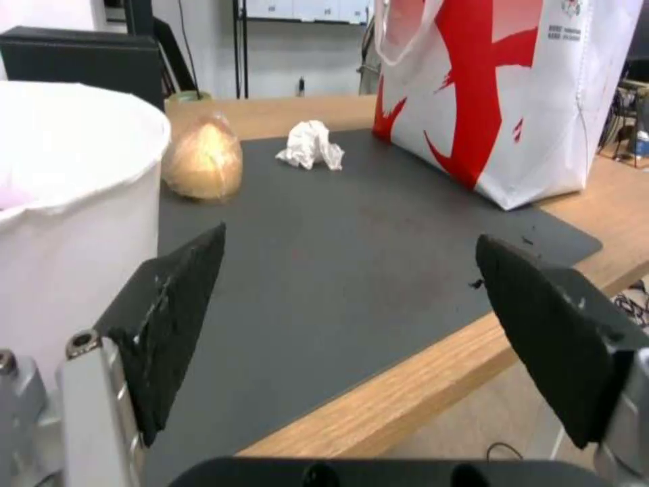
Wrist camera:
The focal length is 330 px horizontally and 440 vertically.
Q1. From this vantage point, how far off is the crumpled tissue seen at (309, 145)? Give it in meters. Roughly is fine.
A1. 0.46

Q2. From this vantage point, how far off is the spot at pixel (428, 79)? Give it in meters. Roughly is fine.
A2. 0.44

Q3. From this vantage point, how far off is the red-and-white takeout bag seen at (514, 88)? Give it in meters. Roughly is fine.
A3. 0.37

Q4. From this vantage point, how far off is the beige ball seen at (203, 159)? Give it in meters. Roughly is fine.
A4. 0.35

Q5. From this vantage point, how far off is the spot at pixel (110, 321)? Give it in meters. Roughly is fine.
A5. 0.08

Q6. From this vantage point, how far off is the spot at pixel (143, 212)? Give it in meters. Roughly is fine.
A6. 0.20

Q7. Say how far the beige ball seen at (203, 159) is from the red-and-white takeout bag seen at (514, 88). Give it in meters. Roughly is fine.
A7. 0.35

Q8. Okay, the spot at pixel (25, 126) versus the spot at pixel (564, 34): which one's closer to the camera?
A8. spot at pixel (25, 126)

